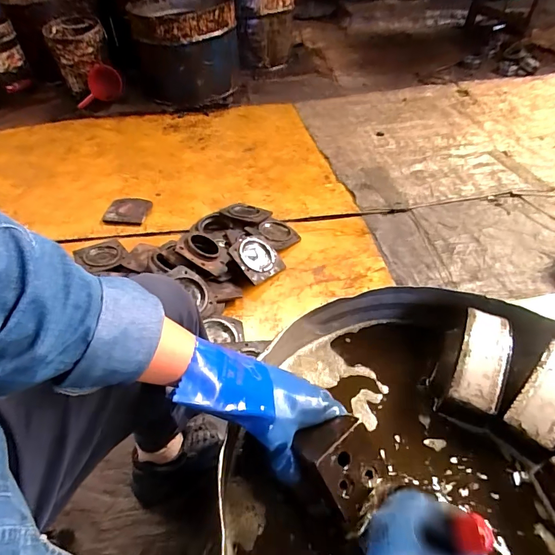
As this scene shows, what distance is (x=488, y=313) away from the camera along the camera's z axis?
2.061ft

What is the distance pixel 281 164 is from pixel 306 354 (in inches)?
51.69

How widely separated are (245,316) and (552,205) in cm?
124.2

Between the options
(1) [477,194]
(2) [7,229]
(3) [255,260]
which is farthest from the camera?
(1) [477,194]

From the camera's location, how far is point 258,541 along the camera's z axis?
46.9 cm

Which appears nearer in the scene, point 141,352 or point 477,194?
point 141,352

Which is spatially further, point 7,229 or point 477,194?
point 477,194

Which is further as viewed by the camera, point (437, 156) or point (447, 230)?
point (437, 156)

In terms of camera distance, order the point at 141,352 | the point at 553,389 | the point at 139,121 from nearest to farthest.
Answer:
the point at 141,352 → the point at 553,389 → the point at 139,121

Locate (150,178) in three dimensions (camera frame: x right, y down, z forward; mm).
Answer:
(-556, -435, 1671)

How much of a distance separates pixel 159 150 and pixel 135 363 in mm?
1802

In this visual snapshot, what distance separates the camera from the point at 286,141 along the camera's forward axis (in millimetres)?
1951

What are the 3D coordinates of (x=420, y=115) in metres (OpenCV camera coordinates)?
(0.749, -0.860, 2.101)

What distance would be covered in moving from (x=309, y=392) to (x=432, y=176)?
4.674 feet

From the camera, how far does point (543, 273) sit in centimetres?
123.8

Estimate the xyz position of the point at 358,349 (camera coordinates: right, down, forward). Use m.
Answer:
(0.135, 0.119, 0.672)

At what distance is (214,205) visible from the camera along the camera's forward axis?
1561 millimetres

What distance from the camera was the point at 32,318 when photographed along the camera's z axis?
0.286m

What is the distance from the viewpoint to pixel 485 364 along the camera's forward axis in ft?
1.814

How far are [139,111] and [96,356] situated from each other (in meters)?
2.492

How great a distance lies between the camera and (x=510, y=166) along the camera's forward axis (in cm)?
173.4

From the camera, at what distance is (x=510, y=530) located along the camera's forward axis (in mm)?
474

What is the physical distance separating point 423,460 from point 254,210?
1.047m
